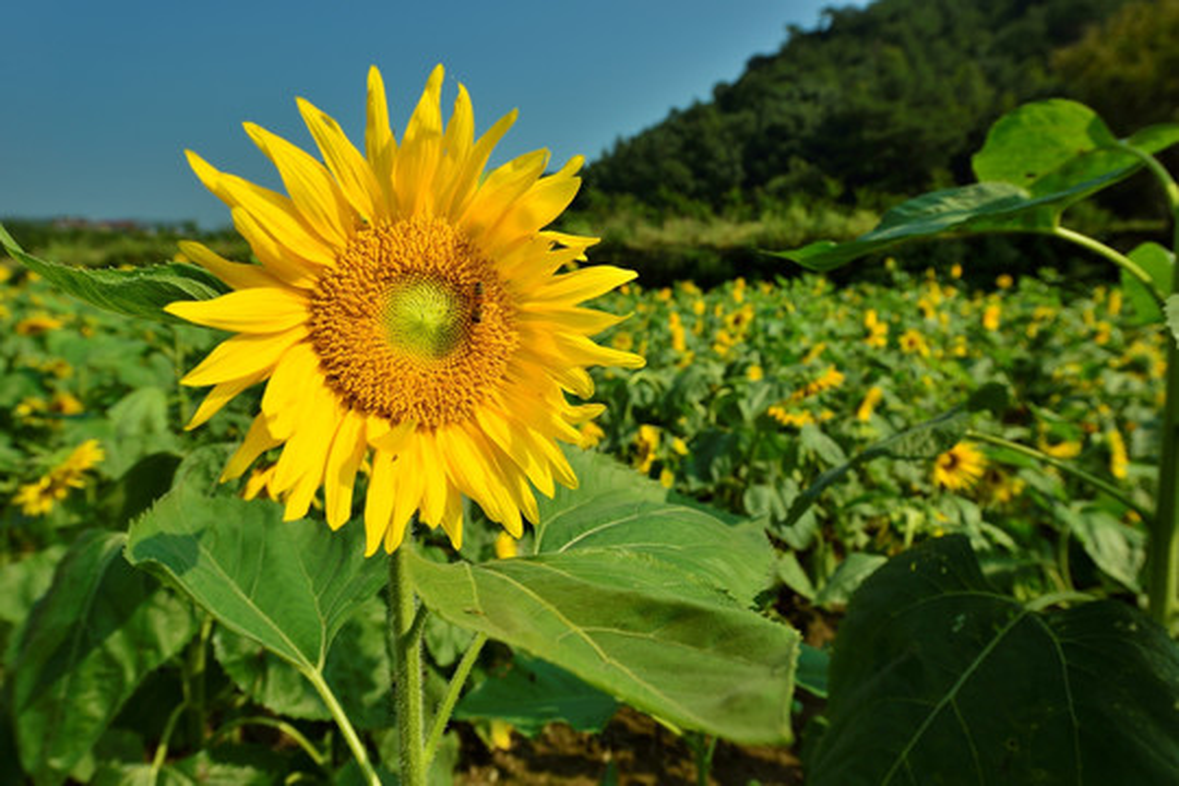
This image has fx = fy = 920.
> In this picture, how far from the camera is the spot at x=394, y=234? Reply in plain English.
16.4 in from the camera.
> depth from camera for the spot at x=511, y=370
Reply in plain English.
The spot at x=511, y=370 sits about 17.3 in away.
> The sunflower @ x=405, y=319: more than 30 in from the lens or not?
Nope
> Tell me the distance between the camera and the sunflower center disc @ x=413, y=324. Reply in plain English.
About 17.0 in.
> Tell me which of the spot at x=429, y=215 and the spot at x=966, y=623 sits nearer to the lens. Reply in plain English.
Should be the spot at x=429, y=215.
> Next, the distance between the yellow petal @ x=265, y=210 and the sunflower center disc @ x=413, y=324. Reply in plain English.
I get 3.4 in.
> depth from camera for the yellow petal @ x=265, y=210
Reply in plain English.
14.8 in.
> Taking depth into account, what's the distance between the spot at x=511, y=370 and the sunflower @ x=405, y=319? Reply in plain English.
The distance is about 2.2 in.
